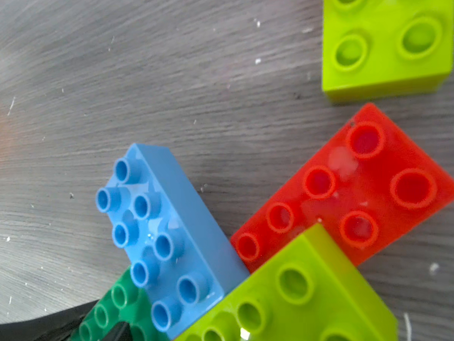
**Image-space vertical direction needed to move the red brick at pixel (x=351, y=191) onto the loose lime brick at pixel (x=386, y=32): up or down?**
up

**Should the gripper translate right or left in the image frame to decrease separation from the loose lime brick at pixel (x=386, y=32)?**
right

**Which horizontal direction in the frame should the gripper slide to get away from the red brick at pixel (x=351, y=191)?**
left

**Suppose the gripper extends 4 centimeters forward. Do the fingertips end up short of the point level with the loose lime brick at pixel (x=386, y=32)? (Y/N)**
N

